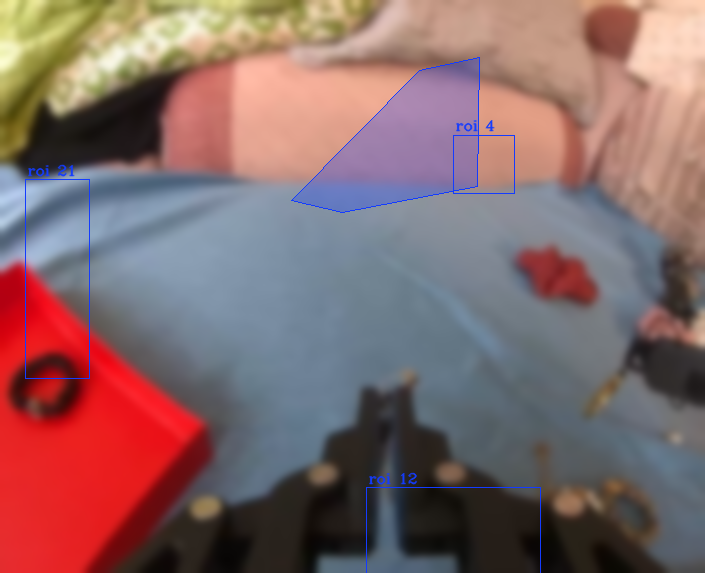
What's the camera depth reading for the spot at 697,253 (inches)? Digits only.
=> 19.4
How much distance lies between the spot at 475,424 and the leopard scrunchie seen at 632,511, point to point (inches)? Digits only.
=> 5.6
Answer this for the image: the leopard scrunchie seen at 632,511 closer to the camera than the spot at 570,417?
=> yes
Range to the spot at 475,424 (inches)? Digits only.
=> 9.2
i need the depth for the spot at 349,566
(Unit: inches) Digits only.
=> 5.9
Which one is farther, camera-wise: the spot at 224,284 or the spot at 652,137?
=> spot at 652,137
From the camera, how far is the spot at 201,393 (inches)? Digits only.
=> 8.7
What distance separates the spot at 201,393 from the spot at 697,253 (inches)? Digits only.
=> 31.9
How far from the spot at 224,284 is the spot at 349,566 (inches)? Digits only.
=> 9.2
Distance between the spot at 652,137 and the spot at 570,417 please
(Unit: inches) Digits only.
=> 26.4
